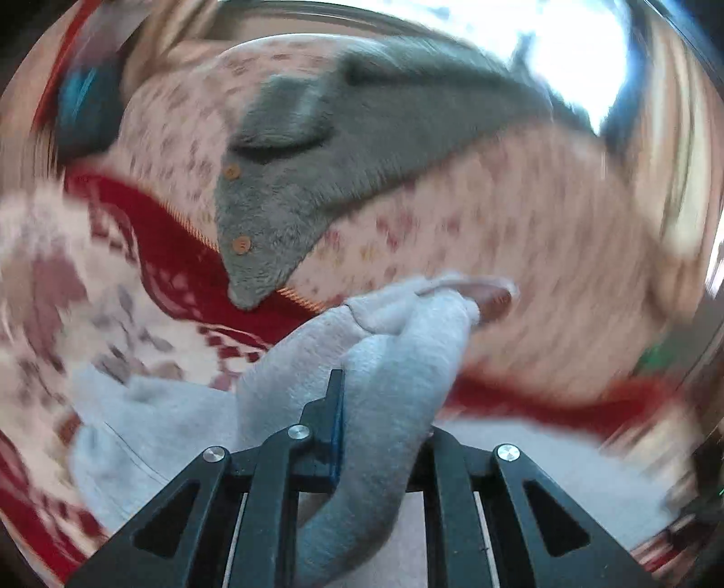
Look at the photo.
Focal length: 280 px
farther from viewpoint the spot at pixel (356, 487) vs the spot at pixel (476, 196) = The spot at pixel (476, 196)
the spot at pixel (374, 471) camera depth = 71 mm
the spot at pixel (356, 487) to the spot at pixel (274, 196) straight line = 377 mm
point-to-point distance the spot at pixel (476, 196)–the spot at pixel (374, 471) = 448 mm
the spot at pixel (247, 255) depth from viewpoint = 370 mm
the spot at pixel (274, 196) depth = 361 mm
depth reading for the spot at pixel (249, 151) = 367 mm
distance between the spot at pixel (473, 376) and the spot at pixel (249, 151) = 520 mm
